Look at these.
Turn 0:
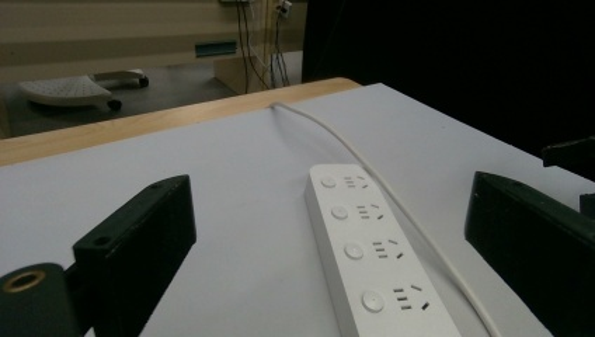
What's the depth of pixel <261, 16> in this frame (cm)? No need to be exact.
145 cm
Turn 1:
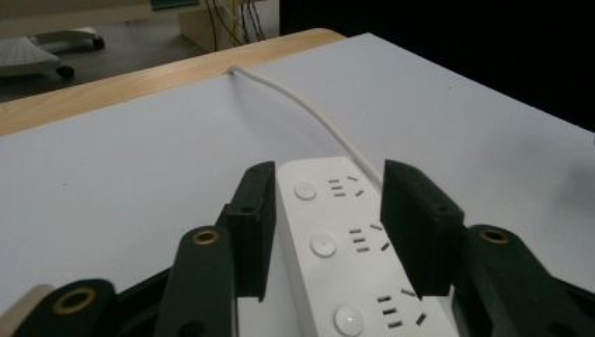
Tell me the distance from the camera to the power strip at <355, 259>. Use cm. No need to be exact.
17 cm
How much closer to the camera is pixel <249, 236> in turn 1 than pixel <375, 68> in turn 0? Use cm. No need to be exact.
106 cm
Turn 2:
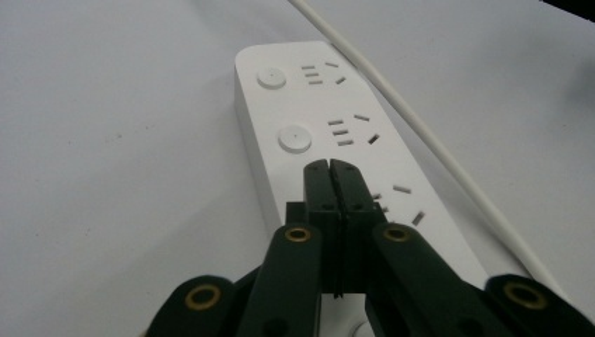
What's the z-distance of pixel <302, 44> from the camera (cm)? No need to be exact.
18 cm
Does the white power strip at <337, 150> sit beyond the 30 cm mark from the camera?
No
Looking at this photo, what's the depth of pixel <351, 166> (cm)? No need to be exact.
10 cm
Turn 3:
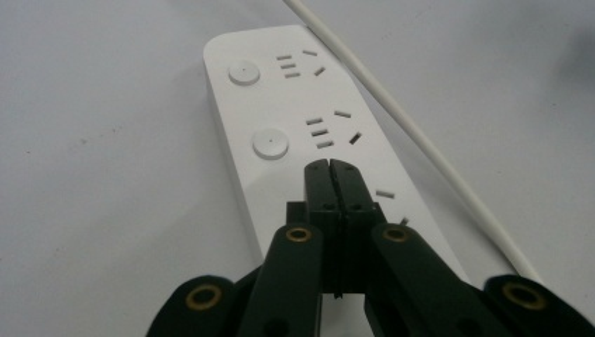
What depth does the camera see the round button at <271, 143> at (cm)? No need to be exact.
12 cm
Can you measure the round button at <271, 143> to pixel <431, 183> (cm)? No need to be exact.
9 cm
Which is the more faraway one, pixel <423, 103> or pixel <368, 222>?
Pixel <423, 103>
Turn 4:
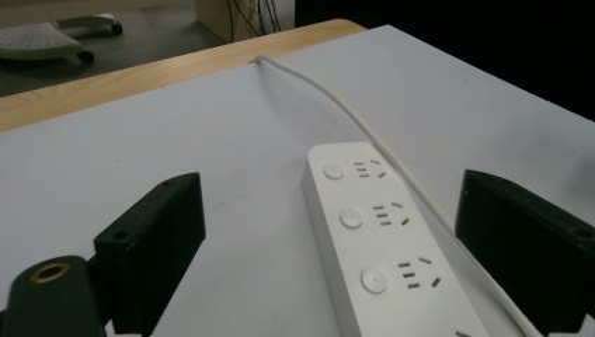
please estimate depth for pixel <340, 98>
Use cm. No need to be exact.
28 cm
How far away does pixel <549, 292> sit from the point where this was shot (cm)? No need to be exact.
7 cm
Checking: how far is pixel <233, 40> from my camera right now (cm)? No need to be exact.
152 cm
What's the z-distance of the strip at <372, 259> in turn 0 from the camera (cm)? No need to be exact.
23 cm
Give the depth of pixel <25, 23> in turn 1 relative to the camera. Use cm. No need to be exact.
98 cm
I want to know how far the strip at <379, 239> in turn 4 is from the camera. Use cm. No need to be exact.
19 cm
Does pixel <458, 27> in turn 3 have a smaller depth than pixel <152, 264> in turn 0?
No
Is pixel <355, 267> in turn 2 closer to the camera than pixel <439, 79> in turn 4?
Yes
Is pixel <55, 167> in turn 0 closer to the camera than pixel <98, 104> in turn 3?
No
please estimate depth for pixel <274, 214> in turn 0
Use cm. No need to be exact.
30 cm
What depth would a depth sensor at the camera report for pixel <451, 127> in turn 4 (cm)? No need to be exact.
33 cm
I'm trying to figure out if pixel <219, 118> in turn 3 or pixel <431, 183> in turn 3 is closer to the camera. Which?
Pixel <219, 118> in turn 3
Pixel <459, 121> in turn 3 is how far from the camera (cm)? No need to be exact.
19 cm
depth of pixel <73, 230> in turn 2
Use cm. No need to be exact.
13 cm
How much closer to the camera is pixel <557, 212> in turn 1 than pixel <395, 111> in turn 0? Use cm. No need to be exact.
28 cm
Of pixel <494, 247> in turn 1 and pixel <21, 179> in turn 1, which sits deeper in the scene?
Pixel <21, 179> in turn 1
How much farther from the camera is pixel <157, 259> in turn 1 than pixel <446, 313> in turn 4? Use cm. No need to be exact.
3 cm
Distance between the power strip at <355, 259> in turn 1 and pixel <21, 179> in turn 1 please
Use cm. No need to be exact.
25 cm
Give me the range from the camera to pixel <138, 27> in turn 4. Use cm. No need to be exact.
167 cm
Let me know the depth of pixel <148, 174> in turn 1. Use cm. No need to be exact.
24 cm
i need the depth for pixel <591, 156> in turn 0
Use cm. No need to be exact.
30 cm
